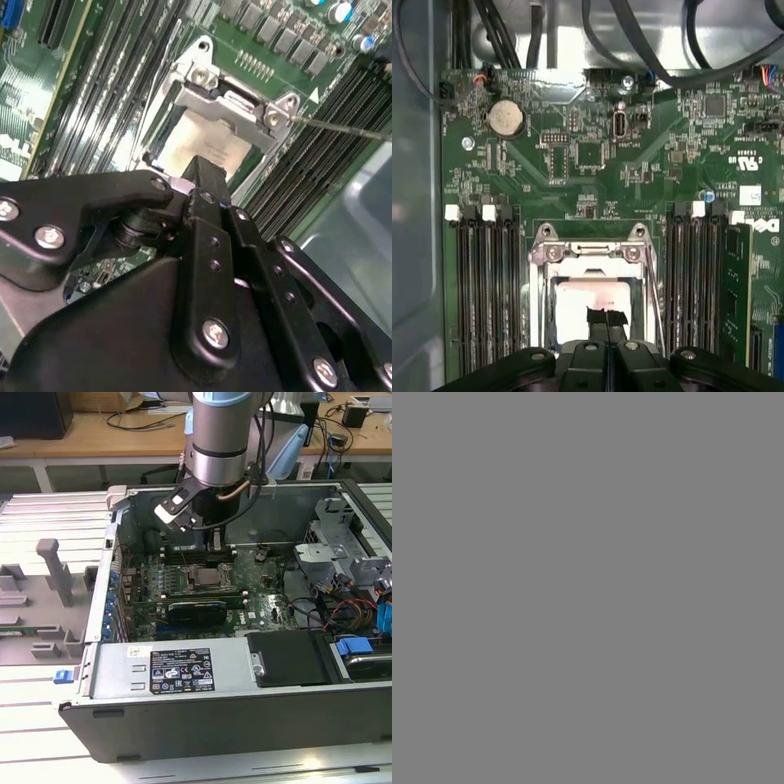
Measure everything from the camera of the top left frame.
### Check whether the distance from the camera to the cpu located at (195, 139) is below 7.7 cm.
no

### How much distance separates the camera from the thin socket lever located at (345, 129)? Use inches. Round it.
7 in

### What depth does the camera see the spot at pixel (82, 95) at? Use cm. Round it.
17 cm

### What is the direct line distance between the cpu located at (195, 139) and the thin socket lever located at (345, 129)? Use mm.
87 mm

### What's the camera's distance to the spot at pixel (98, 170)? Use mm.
191 mm

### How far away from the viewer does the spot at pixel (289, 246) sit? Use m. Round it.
0.13 m

